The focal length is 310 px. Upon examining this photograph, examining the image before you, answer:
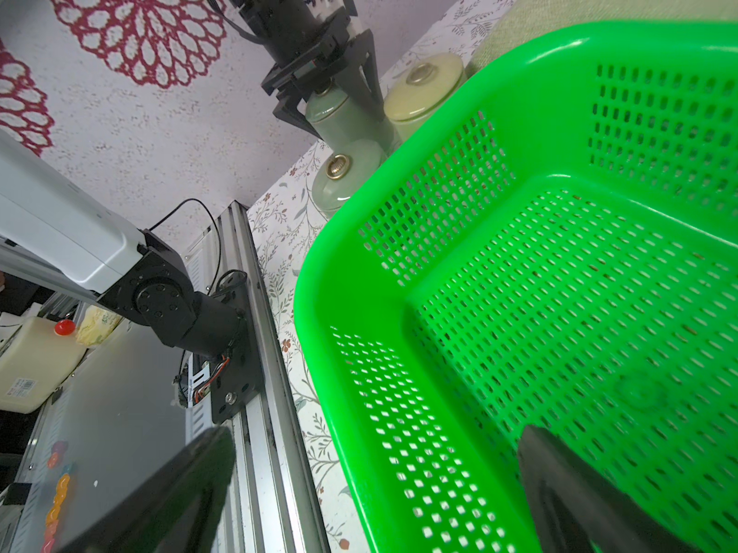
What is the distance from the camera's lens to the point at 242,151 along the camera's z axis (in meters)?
0.587

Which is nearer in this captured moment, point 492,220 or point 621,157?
point 621,157

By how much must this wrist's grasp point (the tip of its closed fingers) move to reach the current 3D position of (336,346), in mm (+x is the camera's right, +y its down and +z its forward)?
(-23, -8, 103)

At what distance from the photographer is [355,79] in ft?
1.003

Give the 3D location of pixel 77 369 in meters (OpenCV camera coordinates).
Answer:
(-0.626, 0.186, 0.681)

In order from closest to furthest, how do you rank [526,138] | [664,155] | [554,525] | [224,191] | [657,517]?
[554,525] < [657,517] < [664,155] < [526,138] < [224,191]

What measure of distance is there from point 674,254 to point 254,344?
38.3 cm

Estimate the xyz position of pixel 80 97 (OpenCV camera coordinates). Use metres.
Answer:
(-0.427, -0.247, 0.461)

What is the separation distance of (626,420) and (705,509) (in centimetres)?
4.1

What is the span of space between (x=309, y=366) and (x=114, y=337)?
26.61 inches

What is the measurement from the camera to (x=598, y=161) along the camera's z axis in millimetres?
228

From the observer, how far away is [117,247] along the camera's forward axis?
277mm

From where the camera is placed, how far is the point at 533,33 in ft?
0.761

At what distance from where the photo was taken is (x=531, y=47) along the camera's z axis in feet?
0.695

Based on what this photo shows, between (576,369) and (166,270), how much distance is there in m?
0.351

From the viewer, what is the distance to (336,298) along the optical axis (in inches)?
8.93

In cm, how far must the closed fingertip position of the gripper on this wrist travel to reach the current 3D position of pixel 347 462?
6.1

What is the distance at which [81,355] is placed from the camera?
0.689m

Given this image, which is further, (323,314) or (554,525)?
(323,314)

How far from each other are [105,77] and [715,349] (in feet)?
2.358

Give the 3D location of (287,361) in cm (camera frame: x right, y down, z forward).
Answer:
(-8.9, 8.7, 34.2)

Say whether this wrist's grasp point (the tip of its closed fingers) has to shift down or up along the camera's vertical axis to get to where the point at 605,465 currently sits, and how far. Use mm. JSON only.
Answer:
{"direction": "down", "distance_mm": 48}

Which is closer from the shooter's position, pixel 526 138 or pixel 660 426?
pixel 660 426

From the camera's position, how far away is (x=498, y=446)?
19.8 centimetres

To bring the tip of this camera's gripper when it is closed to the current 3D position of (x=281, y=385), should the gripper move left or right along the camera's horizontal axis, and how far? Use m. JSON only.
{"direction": "left", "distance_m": 0.095}

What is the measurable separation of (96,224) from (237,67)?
0.375 meters

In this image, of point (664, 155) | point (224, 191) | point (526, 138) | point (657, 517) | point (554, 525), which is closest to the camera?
point (554, 525)
